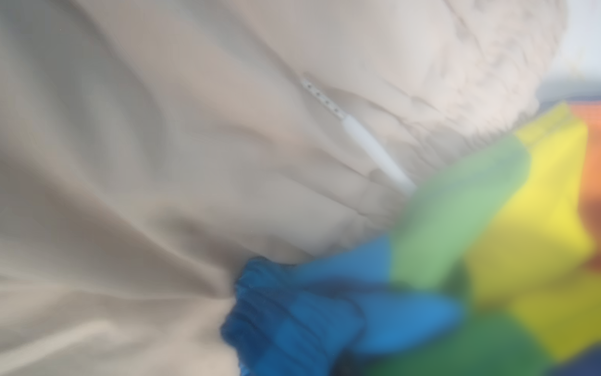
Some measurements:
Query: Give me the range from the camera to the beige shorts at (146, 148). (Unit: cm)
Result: 9.2 centimeters
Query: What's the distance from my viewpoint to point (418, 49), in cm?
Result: 10.5 centimeters
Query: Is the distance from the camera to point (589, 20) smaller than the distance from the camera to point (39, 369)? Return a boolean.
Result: false
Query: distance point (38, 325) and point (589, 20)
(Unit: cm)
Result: 31.5 centimeters
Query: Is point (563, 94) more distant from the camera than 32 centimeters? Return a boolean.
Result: false
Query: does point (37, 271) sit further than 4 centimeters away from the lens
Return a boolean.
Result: true
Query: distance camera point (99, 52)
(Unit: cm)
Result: 8.7 centimeters
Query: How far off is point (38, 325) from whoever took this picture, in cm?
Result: 8.7 centimeters
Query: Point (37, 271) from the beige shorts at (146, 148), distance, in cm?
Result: 4.8 centimeters
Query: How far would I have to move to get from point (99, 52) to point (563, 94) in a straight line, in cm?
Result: 24.2 centimeters
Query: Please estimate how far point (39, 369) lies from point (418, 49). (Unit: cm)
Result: 18.0 centimeters
